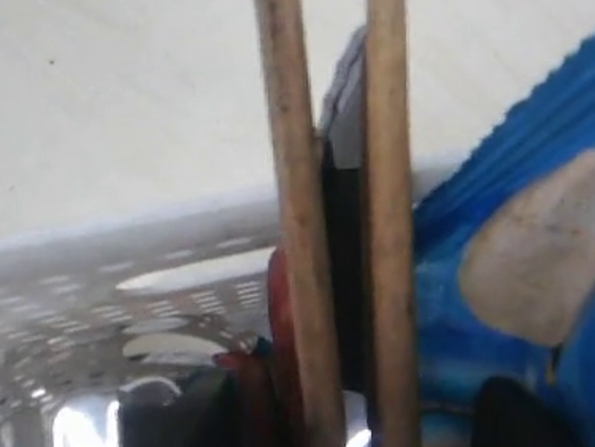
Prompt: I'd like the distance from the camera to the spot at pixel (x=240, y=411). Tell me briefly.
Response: In this image, the depth of the spot at pixel (x=240, y=411) is roughly 11.2 centimetres.

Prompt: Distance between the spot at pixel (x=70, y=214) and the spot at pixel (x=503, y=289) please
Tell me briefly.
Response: distance from the spot at pixel (x=70, y=214) to the spot at pixel (x=503, y=289) is roughly 12.8 centimetres

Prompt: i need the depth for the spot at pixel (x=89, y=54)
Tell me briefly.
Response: The spot at pixel (x=89, y=54) lies at roughly 20.5 centimetres from the camera.

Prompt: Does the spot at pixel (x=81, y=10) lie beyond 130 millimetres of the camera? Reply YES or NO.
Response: YES.

